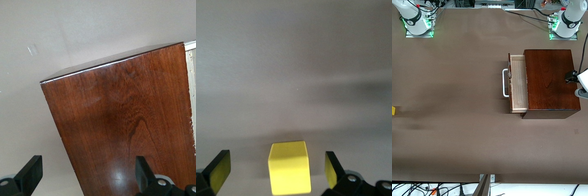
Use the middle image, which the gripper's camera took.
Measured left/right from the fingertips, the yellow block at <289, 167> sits 0.4 in right.
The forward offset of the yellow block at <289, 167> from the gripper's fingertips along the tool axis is 1.1 in.
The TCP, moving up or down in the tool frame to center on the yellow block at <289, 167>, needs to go 1.1 in down.
